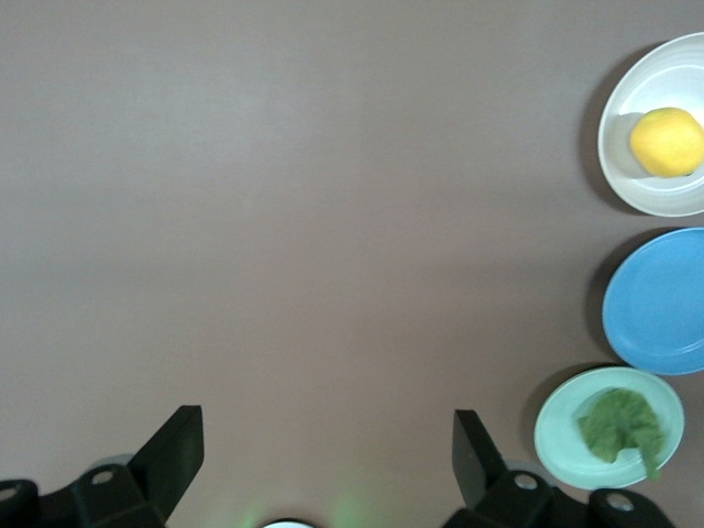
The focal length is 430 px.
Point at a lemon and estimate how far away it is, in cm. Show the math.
Position in the image: (666, 136)
Edge pixels: (667, 108), (667, 176)
Apparent size = 176 - 108 = 68 px
Actual size: about 7.2 cm
Depth = focal length * actual size / apparent size = 430 * 7.2 / 68 = 45.5 cm
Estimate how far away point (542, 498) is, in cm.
9.8
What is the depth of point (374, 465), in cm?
64.6
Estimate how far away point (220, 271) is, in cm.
57.4
